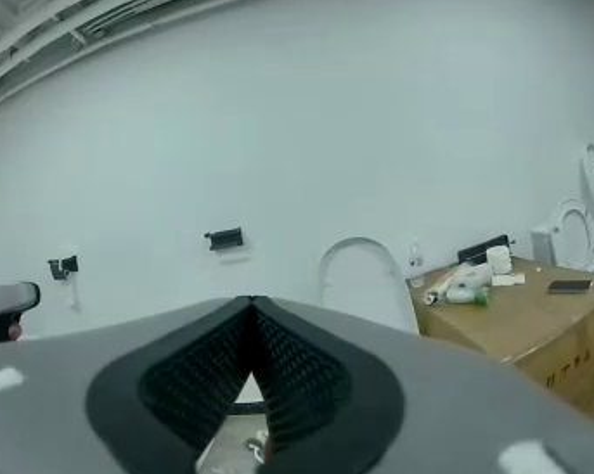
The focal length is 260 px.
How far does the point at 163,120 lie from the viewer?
1.255 m

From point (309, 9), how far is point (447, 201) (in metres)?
1.342

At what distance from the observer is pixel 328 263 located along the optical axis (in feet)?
3.669

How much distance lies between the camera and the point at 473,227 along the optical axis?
1307 mm

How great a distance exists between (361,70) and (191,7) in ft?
3.574

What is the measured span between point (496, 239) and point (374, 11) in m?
1.434

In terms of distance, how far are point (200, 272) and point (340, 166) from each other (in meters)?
0.920

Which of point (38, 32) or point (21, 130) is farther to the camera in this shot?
point (21, 130)

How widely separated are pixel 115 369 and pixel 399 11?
186.9 cm

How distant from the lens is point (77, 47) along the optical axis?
1104mm

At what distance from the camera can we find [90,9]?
827 mm

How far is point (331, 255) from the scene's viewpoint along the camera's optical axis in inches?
43.99

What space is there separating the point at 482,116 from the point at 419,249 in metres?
0.847

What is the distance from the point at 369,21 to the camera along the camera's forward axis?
3.848 ft

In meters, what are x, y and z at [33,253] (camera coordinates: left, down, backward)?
(1.858, 0.239, -1.377)

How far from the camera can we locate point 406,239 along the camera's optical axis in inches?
52.04

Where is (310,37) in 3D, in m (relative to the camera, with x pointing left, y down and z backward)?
(-0.109, -1.101, -1.190)

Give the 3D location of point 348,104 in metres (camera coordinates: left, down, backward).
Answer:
(-0.287, -0.673, -1.239)

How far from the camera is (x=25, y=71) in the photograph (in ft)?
3.682
